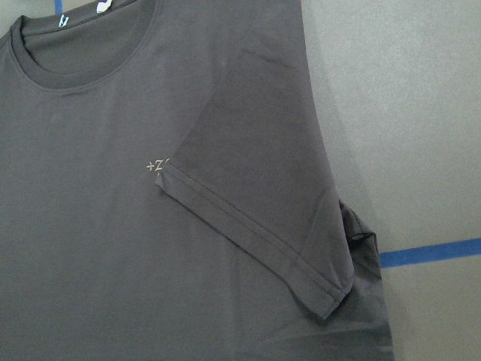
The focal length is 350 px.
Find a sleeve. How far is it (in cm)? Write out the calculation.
Position in the image: (249, 169)
Edges: (159, 186), (325, 153)
Span in the image = √((325 - 159)² + (186 - 153)²) = 169 px
Real span ≈ 14.1 cm
Distance = focal length · real span / span in the image = 350 · 14.1 / 169 = 29.2 cm
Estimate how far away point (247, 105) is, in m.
0.287
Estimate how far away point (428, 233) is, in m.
0.229
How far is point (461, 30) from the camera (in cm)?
24.7
